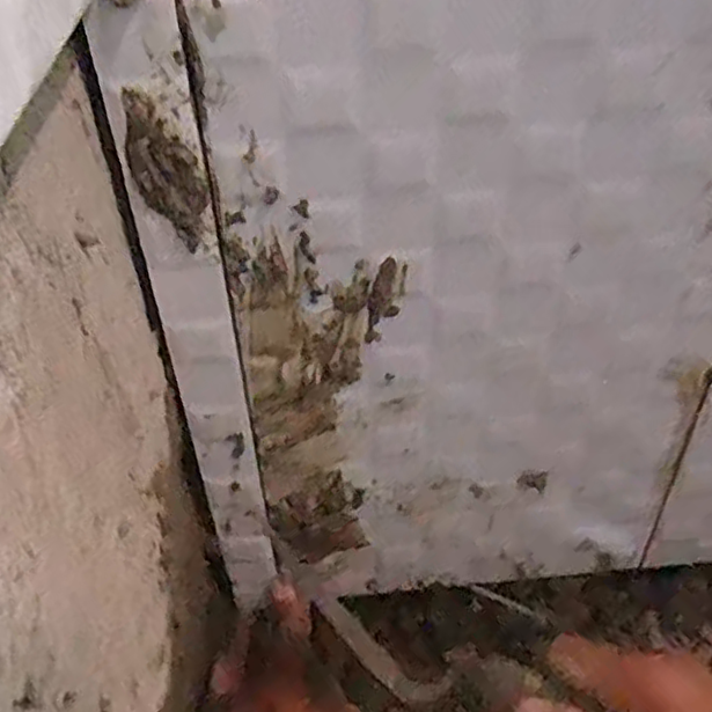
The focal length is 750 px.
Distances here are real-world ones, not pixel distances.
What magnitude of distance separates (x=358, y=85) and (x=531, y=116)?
71 millimetres

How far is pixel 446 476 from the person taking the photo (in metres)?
0.439

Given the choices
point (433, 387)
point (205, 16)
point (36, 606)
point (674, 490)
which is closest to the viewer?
point (36, 606)

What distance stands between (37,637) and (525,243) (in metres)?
0.246

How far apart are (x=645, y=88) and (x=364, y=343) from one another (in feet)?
0.550

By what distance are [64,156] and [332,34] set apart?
0.106 m

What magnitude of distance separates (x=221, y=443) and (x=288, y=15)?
0.737 ft

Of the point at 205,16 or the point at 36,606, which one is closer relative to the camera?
the point at 36,606

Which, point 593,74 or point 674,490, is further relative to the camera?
point 674,490

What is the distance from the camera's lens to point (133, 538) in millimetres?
304

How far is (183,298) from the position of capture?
339 millimetres

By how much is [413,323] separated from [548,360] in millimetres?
74

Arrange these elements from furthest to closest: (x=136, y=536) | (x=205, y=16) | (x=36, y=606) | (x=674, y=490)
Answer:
(x=674, y=490) → (x=136, y=536) → (x=205, y=16) → (x=36, y=606)

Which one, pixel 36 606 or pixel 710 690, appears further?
pixel 710 690

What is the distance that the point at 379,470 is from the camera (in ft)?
1.428

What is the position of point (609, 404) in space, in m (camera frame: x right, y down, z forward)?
(0.139, 0.027, 0.409)

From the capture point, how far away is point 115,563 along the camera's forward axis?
278 millimetres

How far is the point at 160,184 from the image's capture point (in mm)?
299

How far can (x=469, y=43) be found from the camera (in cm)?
27.6

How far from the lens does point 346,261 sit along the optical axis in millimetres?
336

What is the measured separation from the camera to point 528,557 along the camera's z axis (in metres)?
0.508

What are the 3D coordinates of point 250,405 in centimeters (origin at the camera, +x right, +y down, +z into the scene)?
(-5.5, 2.6, 38.9)

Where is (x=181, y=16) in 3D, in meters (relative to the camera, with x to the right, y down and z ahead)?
(-0.062, -0.120, 0.261)
